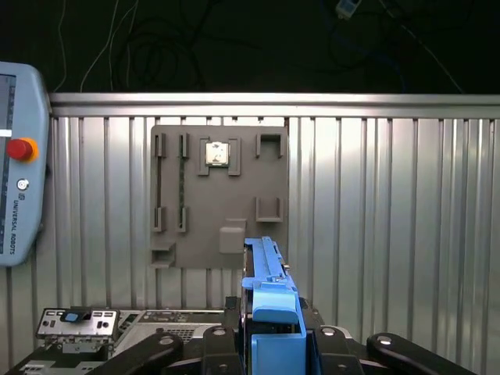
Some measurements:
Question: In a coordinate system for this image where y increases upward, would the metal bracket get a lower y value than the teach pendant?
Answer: yes

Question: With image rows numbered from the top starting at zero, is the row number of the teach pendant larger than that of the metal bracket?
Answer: no

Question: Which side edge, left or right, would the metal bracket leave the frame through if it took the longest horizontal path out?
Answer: right

